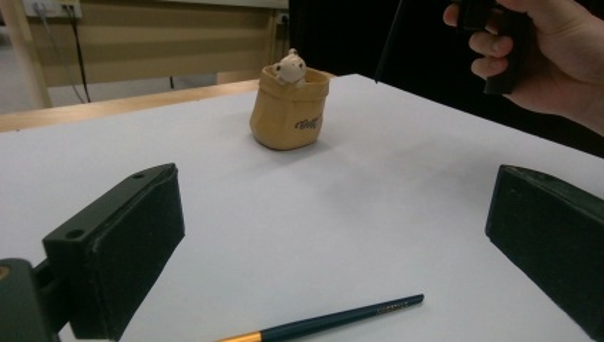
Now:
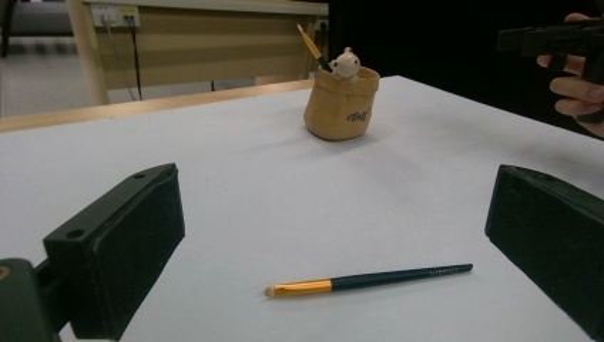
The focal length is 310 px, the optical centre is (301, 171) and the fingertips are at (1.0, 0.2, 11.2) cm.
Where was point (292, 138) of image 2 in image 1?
[237, 149]
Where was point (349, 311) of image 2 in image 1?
out of view
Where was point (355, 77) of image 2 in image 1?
[301, 81]
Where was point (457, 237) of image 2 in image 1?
[412, 258]
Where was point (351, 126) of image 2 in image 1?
[299, 134]
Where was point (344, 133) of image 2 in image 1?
[292, 142]
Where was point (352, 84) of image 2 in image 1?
[298, 89]
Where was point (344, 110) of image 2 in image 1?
[291, 117]
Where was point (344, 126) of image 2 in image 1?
[291, 134]
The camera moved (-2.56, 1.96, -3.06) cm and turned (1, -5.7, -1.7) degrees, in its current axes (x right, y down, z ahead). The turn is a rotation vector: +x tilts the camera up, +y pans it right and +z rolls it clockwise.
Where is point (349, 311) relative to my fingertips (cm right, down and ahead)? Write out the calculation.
In image 1: out of view, so can't triangulate
Estimated depth: about 18.4 cm
Right of the camera = (x - centre x) * depth / focal length = (349 - 301) * 18.4 / 310 = 2.8 cm
Down from the camera = (y - centre y) * depth / focal length = (311 - 171) * 18.4 / 310 = 8.3 cm
From the fingertips = (right, down, depth) - fingertips = (2.8, 8.3, 18.4) - (1.0, 0.2, 11.2) = (1.8, 8.1, 7.2) cm
Between the fingers? no
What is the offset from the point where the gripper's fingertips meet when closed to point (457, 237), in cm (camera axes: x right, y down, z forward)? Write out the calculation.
In image 1: (412, 258)
Lens distortion: small
Without the rotation = (412, 258) rotated by (-1, 5.7, 1.7) degrees = (446, 272)
Shift in y = 272 - 237 = 35 px
Pixels from centre = 272 - 171 = 101 px
Depth = (focal length * move down - pixels from centre * move ahead) / shift = (310 * 1.96 - 101 * (-3.06)) / 35 = (607.6 - (-309.06)) / 35 = 916.66 / 35 = 26.2 cm
Right of the camera = (x - centre x) * depth / focal length = (457 - 301) * 26.2 / 310 = 13.2 cm
Down from the camera = (y - centre y) * depth / focal length = (237 - 171) * 26.2 / 310 = 5.6 cm
From the fingertips = (right, down, depth) - fingertips = (13.2, 5.6, 26.2) - (1.0, 0.2, 11.2) = (12.2, 5.4, 15.0) cm
Between the fingers? no
